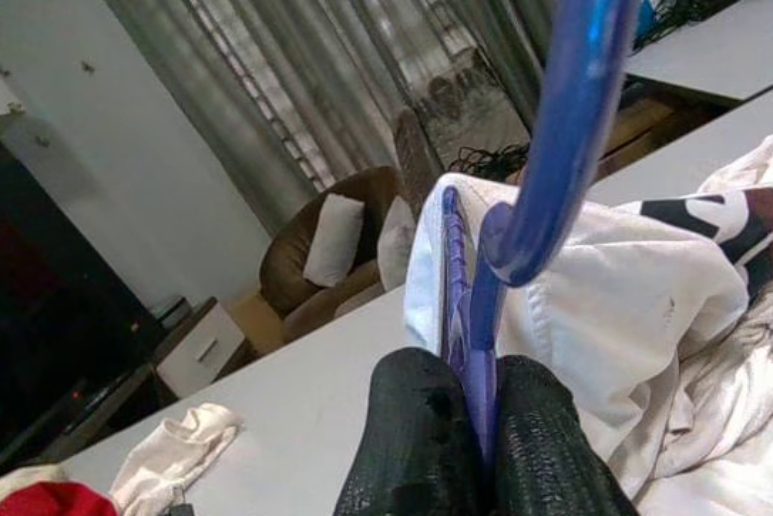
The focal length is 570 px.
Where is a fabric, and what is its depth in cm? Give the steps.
Pixel: (174, 456)
Edge pixels: (143, 441), (189, 486)
Size in pixels = √((189 - 143)² + (486 - 441)²) = 64 px
Real size ≈ 8.2 cm
Distance from the camera = focal length × real size / size in pixels = 570 × 8.2 / 64 = 73.0 cm
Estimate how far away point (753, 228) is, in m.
0.289
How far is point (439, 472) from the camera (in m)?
0.063
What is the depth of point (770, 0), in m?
0.987
